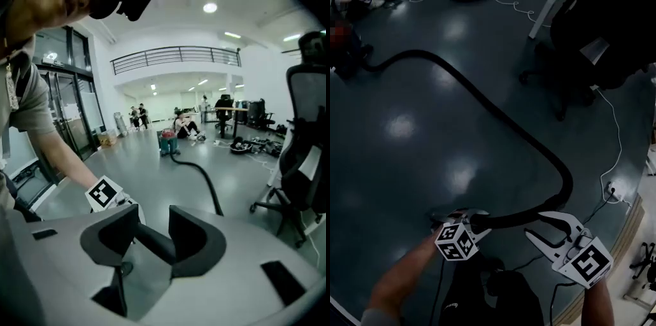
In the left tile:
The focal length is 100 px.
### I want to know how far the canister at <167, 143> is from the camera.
The depth of the canister at <167, 143> is 1.73 meters.

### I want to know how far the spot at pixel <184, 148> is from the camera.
The spot at pixel <184, 148> appears at a camera distance of 2.17 meters.

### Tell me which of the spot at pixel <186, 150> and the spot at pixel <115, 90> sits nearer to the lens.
Between the spot at pixel <115, 90> and the spot at pixel <186, 150>, the nearer to the camera turns out to be the spot at pixel <186, 150>.

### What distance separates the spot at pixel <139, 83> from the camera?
The distance between the lens and the spot at pixel <139, 83> is 3.61 meters.

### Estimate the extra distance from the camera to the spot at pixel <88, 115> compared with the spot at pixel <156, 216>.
The extra depth of the spot at pixel <88, 115> over the spot at pixel <156, 216> is 1.44 meters.

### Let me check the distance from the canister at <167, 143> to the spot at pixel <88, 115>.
Straight-line distance, the canister at <167, 143> to the spot at pixel <88, 115>: 2.70 meters.

